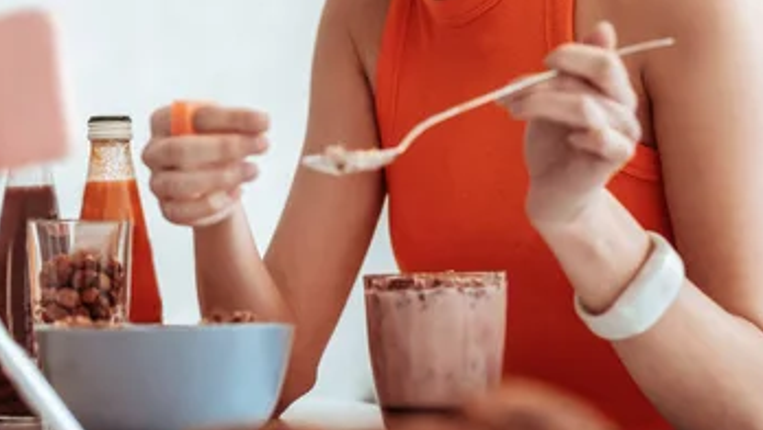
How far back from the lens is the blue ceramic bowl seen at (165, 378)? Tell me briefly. About 4.8 feet.
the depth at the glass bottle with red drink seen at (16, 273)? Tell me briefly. 5.8 feet or so.
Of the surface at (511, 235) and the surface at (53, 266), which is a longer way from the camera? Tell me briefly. The surface at (511, 235) is further.
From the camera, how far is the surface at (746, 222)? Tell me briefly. I'd say 6.0 feet.
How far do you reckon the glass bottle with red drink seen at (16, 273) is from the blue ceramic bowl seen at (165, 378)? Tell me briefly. Just about 1.0 feet.
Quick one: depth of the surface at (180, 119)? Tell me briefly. The surface at (180, 119) sits about 5.3 feet away.
